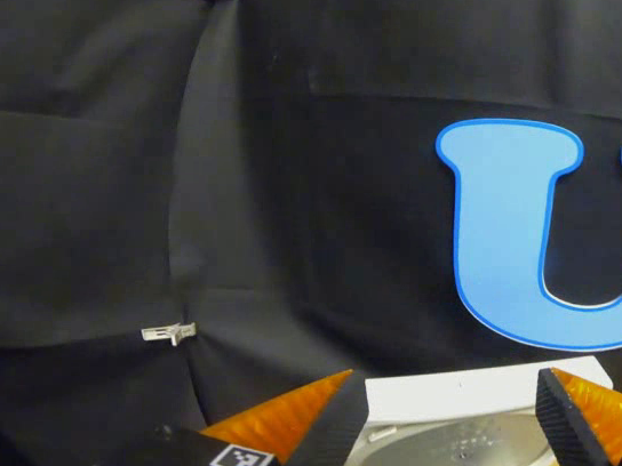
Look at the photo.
(1) The spot at pixel (326, 79) is how far from the spot at pixel (412, 227)? Give it in centimetres. Answer in a sentence.
Solution: In the real scene, the spot at pixel (412, 227) and the spot at pixel (326, 79) are separated by 26.2 cm, point to point.
(2) What distance is the spot at pixel (312, 13) from the camera at? Give it in centimetres. Answer in a sentence.
Solution: Relative to the camera, the spot at pixel (312, 13) sits at a depth of 47.1 cm.
(3) What's the range from the camera to the spot at pixel (270, 377)? Give it in centimetres. Answer in a sentence.
Solution: The spot at pixel (270, 377) appears at a camera distance of 68.5 cm.
(4) Camera distance of the spot at pixel (501, 55)? Give it in centimetres. Answer in a sentence.
Solution: The z-distance from the camera to the spot at pixel (501, 55) is 30.4 cm.
(5) Say which is nearer to the lens: the spot at pixel (326, 79) or the spot at pixel (592, 351). Answer in a sentence.
Solution: In the comparison between the spot at pixel (326, 79) and the spot at pixel (592, 351), the closer to the camera is the spot at pixel (592, 351).
(6) Between the spot at pixel (412, 227) and the spot at pixel (478, 83), which is nearer the lens? Answer in a sentence.
Solution: In the depth comparison of the spot at pixel (478, 83) and the spot at pixel (412, 227), the closer one is the spot at pixel (478, 83).
(7) How far does the spot at pixel (592, 351) sit from the spot at pixel (478, 83)? Give it in centimetres. Answer in a sentence.
Solution: The vector from the spot at pixel (478, 83) to the spot at pixel (592, 351) has a length of 38.9 cm.
